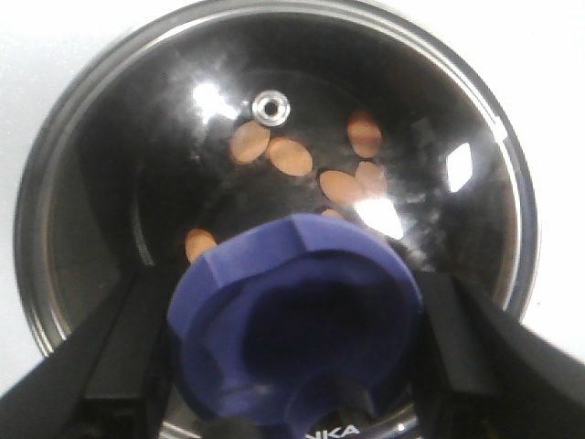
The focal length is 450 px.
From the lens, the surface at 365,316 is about 0.09m away.
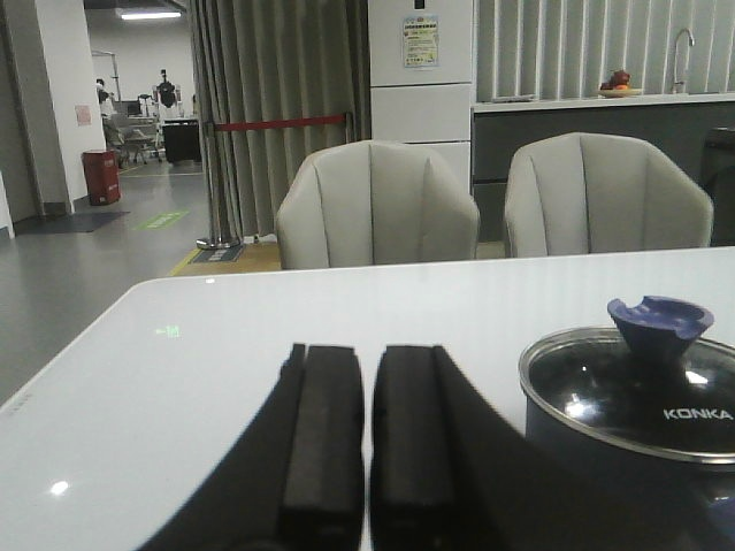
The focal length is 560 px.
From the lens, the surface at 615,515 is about 0.07m away.
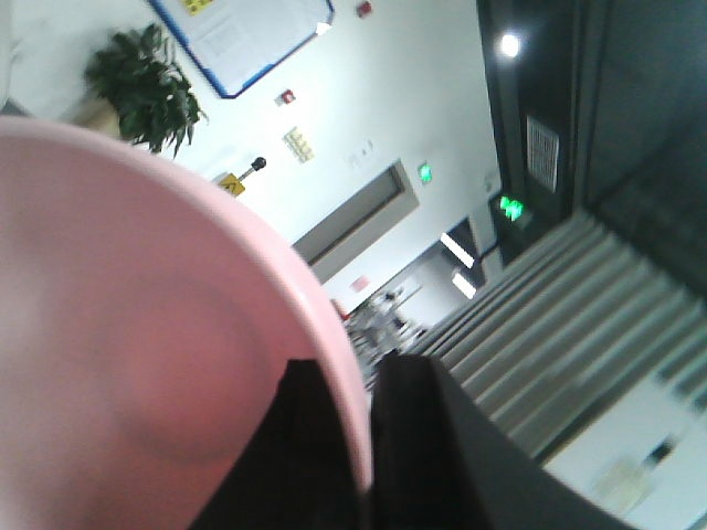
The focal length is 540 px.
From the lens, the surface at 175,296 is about 0.15m away.
